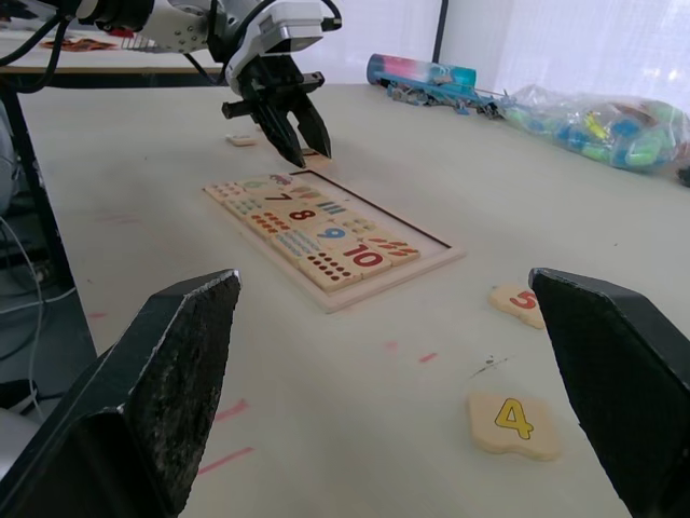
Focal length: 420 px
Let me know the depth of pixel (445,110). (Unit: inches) 30.4 in
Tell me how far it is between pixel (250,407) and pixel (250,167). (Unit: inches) 11.6 in
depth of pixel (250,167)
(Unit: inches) 16.7 in
